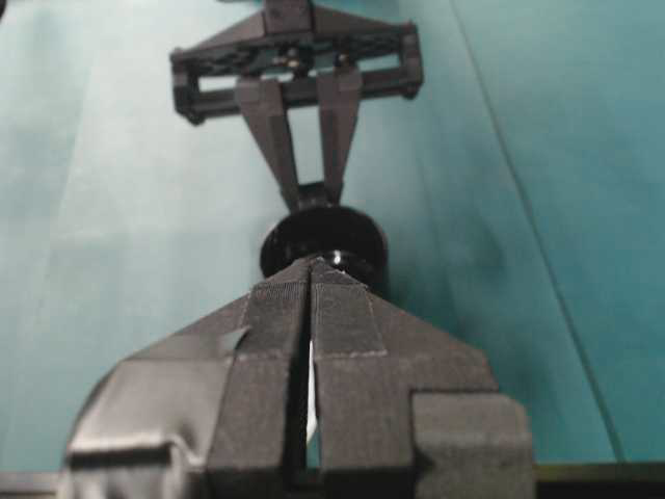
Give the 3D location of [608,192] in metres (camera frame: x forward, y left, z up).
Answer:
(0.469, -0.195, 0.046)

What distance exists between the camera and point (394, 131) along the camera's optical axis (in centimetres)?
52.6

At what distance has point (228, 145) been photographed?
1.741 feet

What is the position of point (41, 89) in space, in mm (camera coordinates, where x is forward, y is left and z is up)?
(597, 254, 150)

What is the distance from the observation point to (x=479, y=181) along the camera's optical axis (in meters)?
0.485

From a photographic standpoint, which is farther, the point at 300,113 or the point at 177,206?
the point at 300,113

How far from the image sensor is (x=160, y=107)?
568 millimetres

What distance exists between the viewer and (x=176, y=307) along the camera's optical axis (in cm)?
43.5

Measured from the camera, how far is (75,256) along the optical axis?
470 mm

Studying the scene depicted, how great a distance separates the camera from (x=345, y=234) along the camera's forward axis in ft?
1.343

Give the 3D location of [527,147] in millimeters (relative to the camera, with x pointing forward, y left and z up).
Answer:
(504, -148, 83)

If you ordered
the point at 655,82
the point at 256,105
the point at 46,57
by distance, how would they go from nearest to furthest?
the point at 256,105 < the point at 655,82 < the point at 46,57

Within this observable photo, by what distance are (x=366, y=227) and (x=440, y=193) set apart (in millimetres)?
107

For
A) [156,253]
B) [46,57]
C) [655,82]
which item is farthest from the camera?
[46,57]

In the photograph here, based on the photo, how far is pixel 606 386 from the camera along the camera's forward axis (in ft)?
1.240

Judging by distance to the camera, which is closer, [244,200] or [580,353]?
[580,353]

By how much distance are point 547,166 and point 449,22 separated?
20.0 centimetres

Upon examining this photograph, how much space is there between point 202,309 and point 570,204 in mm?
259

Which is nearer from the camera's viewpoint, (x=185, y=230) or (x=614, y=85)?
(x=185, y=230)

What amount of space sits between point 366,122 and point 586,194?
175 mm

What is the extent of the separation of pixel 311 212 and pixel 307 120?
16.9cm

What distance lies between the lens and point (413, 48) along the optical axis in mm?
368

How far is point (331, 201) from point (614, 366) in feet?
0.615
